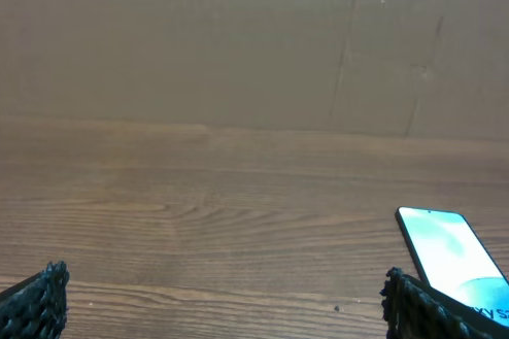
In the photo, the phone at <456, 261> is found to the right of the gripper.
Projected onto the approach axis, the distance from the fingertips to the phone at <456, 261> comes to 18.8 centimetres.
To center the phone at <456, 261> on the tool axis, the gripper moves 22.8 centimetres to the right and 15.7 centimetres down.
